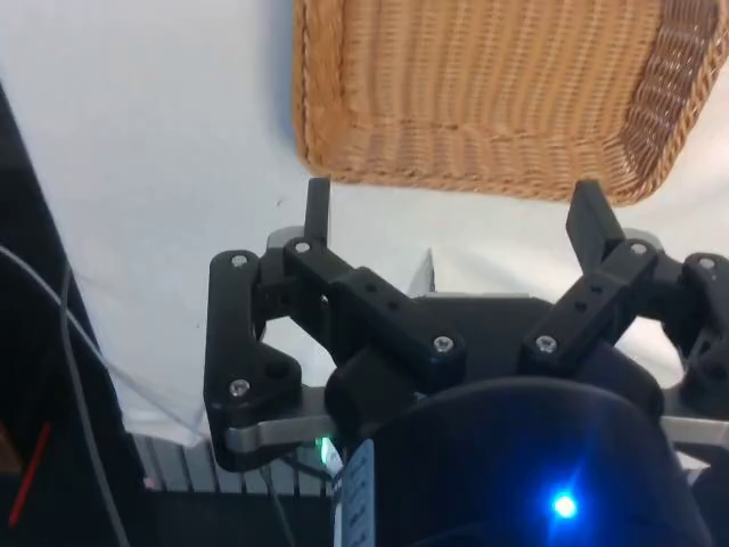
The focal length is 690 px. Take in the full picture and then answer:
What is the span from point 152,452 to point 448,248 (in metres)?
0.569

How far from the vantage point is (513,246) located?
0.685 meters

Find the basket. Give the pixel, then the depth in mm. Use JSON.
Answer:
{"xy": [478, 92], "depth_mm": 558}

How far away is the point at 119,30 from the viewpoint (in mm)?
544

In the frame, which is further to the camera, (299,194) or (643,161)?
(299,194)

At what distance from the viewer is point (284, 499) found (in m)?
1.067

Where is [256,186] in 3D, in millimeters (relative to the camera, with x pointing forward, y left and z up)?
(648, 103, 93)

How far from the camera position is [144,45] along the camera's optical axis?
0.551 m

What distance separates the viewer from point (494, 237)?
2.224 feet

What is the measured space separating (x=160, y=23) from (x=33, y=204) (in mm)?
283

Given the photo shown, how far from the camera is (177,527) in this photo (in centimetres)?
105.5

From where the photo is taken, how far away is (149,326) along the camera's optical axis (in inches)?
31.27

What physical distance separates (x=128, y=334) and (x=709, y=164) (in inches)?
24.72

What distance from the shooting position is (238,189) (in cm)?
65.0

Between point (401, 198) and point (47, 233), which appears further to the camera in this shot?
point (47, 233)

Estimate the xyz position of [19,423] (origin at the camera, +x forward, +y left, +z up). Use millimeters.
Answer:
(1076, 533, -212)

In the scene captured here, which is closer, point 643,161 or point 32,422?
point 643,161

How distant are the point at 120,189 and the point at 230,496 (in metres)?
0.595
